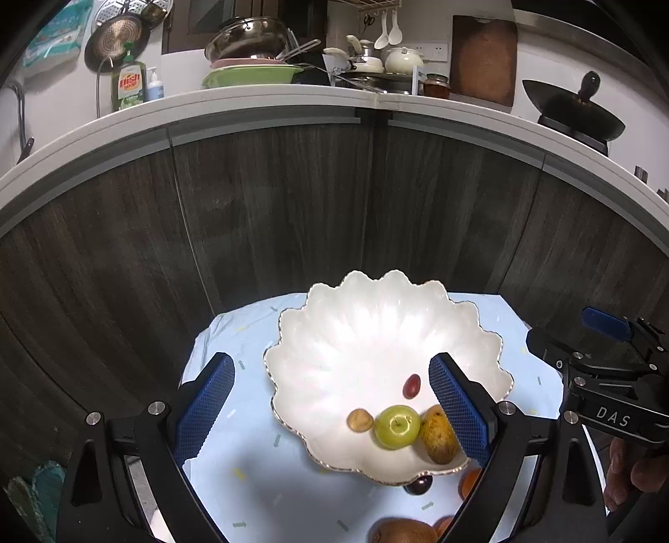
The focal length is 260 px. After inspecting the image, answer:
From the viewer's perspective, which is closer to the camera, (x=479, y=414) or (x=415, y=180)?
(x=479, y=414)

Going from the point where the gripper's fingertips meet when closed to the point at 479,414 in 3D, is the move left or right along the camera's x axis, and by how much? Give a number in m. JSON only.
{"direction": "right", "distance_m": 0.048}

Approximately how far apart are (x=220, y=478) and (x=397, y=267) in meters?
0.60

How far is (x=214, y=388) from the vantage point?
3.44 inches

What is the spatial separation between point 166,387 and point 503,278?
0.76 meters

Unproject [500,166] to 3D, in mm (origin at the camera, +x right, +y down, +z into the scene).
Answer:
(304, -213, 354)

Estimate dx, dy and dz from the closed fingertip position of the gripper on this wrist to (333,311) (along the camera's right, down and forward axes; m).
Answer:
(0.002, 0.002, 0.216)

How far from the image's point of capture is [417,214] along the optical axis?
0.54 meters

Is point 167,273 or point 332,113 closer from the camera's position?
point 167,273

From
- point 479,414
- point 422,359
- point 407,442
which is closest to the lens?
point 479,414

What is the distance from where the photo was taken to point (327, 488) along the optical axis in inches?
7.94

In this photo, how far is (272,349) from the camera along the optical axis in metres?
0.27

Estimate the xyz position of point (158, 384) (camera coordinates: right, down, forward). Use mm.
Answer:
(-372, 216, 432)

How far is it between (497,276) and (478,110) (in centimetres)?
33.0

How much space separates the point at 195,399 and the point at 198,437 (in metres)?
0.01

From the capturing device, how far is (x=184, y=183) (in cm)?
31.6

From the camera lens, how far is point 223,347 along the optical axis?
13.03 inches

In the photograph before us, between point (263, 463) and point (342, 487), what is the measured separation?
86 millimetres

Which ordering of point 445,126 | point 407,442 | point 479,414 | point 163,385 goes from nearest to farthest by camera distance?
point 479,414 < point 407,442 < point 445,126 < point 163,385

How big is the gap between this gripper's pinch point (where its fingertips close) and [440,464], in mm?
175

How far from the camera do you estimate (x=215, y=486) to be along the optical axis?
185 millimetres

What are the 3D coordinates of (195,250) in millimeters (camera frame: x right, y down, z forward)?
(-226, -57, 383)

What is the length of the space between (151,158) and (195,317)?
0.30 meters

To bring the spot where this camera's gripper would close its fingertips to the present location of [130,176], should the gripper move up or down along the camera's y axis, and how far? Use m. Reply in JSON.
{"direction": "up", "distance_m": 0.182}

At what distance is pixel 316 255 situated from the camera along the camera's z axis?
60.5cm

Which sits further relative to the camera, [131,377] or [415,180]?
[415,180]

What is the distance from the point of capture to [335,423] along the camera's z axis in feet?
0.83
